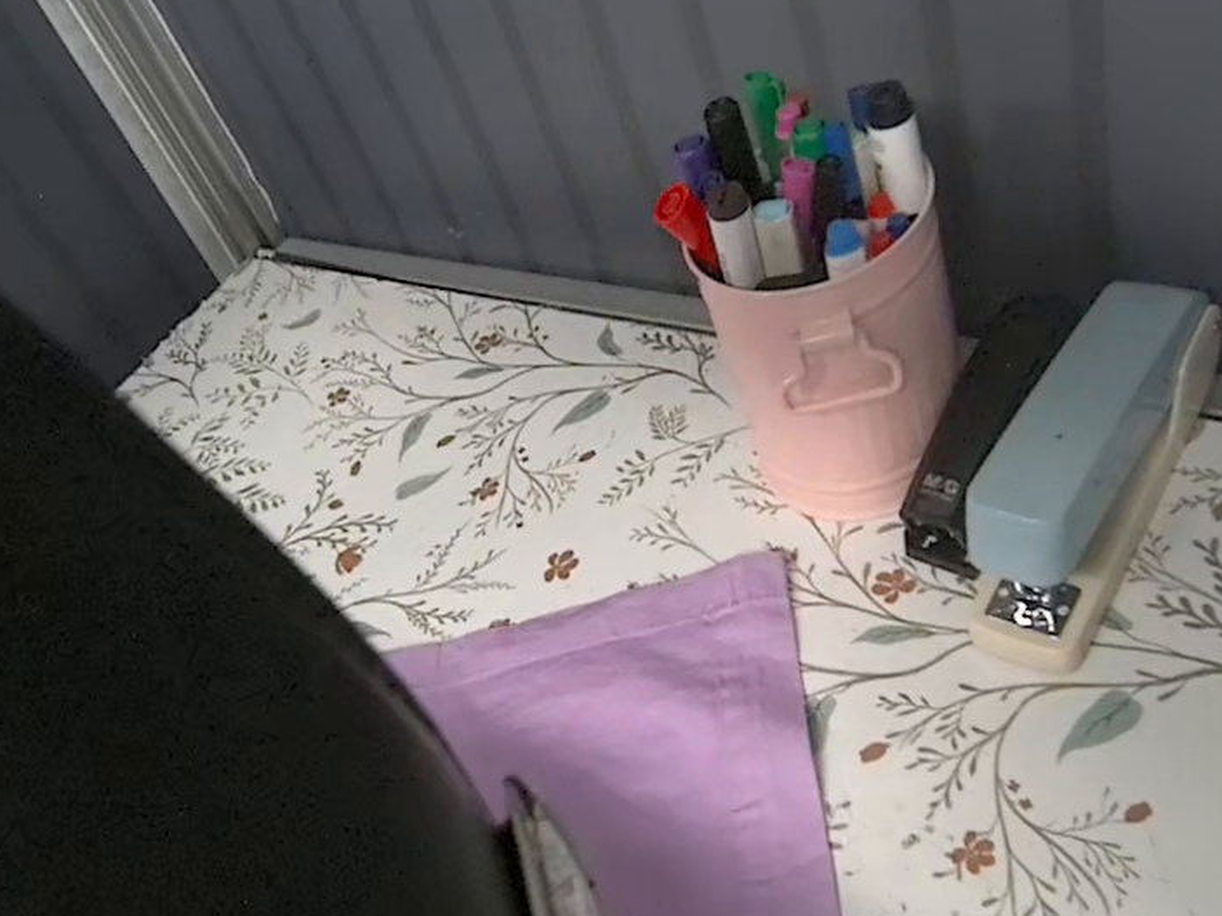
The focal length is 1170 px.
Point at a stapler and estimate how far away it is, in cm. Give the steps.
Position in the image: (1068, 491)
Endpoints: (986, 651), (1168, 287)
Size in the image = sqrt((1168 - 986)**2 + (651 - 287)**2) = 407 px
True size ~ 14.1 cm
Depth = focal length * true size / size in the image = 1170 * 14.1 / 407 = 40.5 cm
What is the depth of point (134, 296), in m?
0.817
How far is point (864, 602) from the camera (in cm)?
44.4
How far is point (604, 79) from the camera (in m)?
0.569
